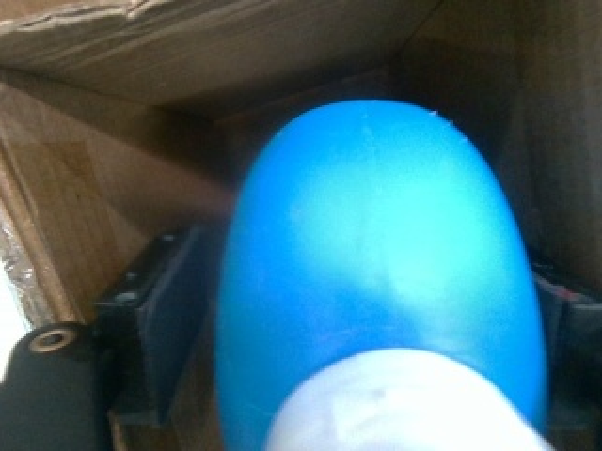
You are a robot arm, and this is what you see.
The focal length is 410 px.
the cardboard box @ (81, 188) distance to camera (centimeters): 10
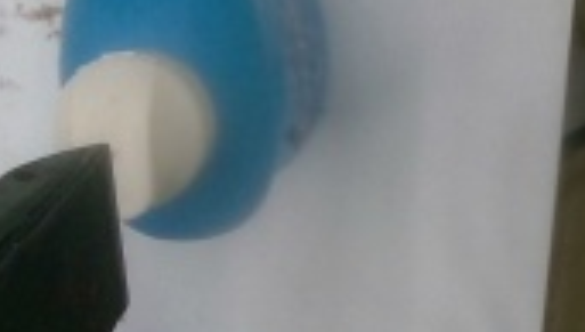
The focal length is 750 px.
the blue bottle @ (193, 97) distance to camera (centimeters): 15
